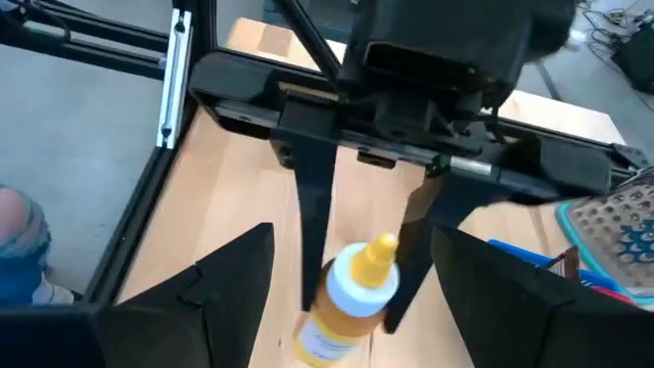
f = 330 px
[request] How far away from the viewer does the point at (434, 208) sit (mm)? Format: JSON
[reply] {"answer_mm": 143}
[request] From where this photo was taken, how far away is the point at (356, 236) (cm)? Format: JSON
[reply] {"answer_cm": 38}
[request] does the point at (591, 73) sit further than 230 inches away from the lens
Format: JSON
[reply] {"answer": false}
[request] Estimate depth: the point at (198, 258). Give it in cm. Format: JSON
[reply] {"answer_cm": 33}
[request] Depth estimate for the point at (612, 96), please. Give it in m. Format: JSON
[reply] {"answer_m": 2.55}
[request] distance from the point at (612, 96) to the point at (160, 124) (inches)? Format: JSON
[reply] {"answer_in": 130}
